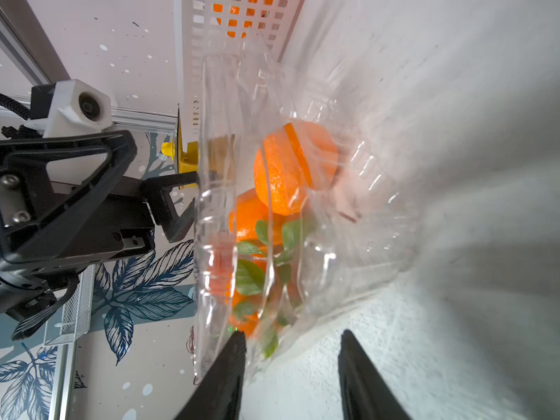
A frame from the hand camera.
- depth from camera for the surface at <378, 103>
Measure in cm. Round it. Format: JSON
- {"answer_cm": 12}
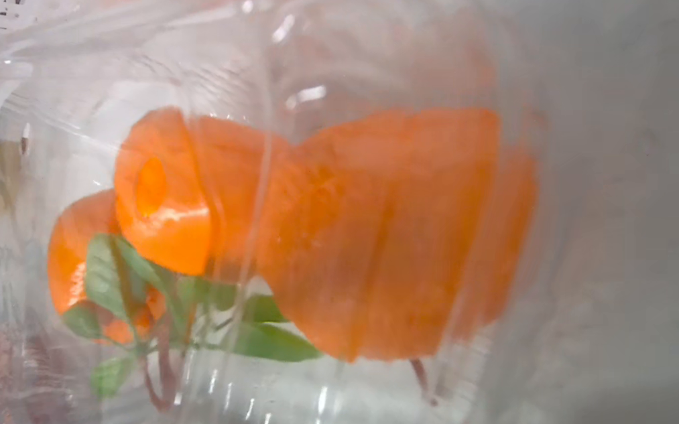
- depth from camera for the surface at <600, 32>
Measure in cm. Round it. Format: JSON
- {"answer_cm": 12}
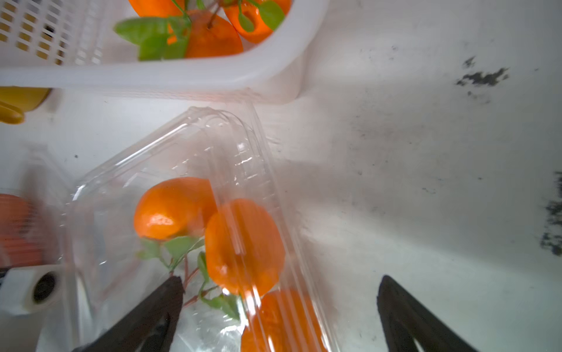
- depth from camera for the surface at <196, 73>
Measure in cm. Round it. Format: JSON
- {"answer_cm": 10}
